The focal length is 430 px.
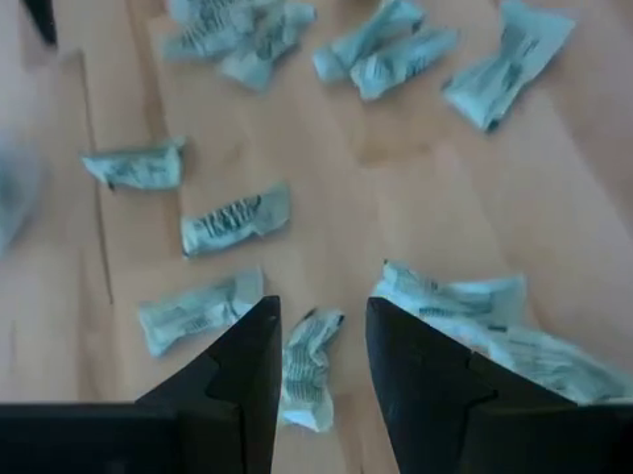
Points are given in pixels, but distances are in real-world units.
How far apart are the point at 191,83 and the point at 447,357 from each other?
210mm

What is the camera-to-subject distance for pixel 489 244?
0.594 feet

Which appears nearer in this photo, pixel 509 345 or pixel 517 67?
pixel 509 345

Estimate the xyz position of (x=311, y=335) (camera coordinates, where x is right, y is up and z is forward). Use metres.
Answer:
(-0.002, -0.039, 0.171)

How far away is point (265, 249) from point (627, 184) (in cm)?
15.2

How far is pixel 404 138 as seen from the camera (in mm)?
202

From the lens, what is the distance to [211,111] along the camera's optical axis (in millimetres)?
223

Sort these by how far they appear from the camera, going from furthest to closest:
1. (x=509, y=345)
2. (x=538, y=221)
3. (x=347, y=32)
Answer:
(x=347, y=32)
(x=538, y=221)
(x=509, y=345)

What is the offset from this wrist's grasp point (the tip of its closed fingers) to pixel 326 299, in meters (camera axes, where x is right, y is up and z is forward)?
(0.002, -0.007, 0.074)

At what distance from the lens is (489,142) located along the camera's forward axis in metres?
0.20

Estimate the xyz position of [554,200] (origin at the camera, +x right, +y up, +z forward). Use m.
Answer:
(0.098, 0.015, 0.183)

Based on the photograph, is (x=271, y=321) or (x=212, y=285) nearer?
(x=271, y=321)

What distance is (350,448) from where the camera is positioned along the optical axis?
0.16 metres

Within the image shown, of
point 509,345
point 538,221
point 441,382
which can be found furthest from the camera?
point 538,221

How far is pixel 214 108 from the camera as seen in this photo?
0.22 metres

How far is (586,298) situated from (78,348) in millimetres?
218

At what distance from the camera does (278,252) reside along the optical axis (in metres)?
0.19

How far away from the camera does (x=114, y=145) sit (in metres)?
0.23

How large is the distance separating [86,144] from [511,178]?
21.7 centimetres

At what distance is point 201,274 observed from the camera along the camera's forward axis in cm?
19.5

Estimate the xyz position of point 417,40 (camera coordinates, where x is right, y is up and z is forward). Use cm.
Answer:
(4.7, 9.2, 20.4)

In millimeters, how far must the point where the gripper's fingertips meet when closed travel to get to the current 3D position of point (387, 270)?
70

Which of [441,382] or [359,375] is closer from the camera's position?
[441,382]

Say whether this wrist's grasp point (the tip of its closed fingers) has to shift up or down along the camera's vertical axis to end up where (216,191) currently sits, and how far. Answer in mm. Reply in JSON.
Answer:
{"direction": "up", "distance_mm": 42}

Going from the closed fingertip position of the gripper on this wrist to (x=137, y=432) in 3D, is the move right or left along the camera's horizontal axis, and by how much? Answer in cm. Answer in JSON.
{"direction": "left", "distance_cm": 1.7}

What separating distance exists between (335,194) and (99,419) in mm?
170

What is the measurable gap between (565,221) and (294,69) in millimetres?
146
